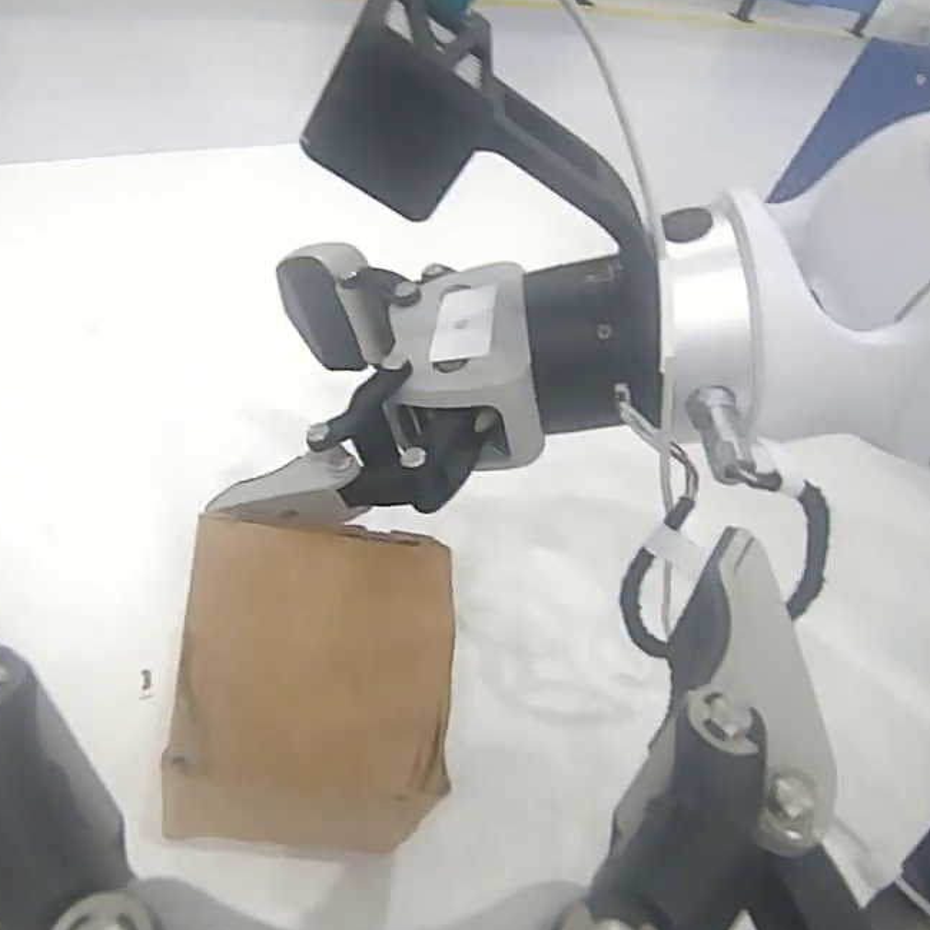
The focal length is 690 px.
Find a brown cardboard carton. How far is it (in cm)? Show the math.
Pixel: (316, 644)
Endpoints: (177, 674), (448, 694)
Size in pixels = √((448 − 177)² + (694 − 674)²) = 272 px
True size ≈ 7.8 cm
Distance from the camera = focal length × true size ÷ size in pixels = 690 × 7.8 ÷ 272 = 19.8 cm
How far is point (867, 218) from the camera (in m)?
0.18
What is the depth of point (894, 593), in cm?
38.0
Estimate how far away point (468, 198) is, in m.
0.56
